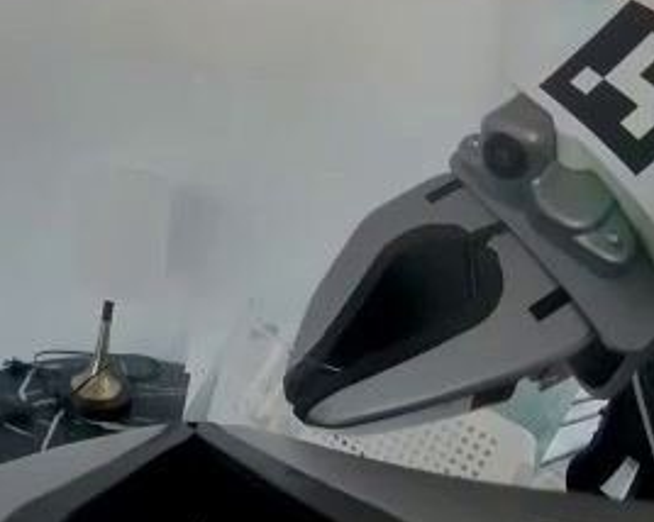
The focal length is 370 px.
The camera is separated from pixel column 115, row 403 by 0.499 m.
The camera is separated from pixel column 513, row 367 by 0.123 m.
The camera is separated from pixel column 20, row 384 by 0.445 m.
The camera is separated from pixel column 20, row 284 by 0.528 m.
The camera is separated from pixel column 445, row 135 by 0.941 m.
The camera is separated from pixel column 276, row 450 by 0.095 m.
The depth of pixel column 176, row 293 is 0.697 m.
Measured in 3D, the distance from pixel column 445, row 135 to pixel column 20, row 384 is 1.069 m.
